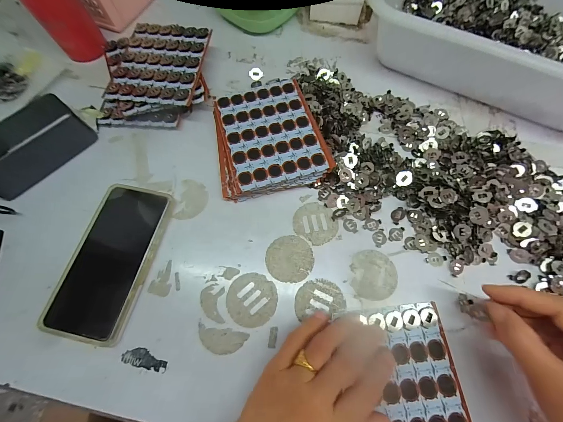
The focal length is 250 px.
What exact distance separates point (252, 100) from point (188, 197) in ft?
0.514

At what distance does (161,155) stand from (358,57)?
340 millimetres

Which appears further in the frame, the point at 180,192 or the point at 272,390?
the point at 180,192

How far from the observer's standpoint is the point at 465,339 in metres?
0.250

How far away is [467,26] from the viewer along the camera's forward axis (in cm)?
41.0

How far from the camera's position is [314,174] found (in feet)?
0.983

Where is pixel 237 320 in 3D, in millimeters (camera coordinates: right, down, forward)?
(-47, 116, 258)

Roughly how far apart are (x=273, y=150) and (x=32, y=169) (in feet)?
0.983

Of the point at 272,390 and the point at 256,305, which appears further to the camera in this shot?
the point at 256,305

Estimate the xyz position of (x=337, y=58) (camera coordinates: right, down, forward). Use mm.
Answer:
(91, -250, 404)

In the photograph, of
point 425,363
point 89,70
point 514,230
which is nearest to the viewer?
point 425,363

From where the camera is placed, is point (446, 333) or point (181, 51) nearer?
point (446, 333)

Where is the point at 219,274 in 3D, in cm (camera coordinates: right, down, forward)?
(-7.0, 7.2, 27.6)

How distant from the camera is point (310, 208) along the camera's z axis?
0.306m

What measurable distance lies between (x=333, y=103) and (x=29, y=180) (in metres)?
0.409

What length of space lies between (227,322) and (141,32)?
43.1cm

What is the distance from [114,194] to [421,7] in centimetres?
57.7

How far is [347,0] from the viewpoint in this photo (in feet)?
1.354

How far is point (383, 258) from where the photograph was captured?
0.917 ft

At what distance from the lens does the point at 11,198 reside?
1.034 ft

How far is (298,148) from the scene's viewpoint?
307mm

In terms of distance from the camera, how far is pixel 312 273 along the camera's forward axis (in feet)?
0.905

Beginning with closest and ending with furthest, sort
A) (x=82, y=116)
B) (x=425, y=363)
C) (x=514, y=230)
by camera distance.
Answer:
(x=425, y=363), (x=514, y=230), (x=82, y=116)
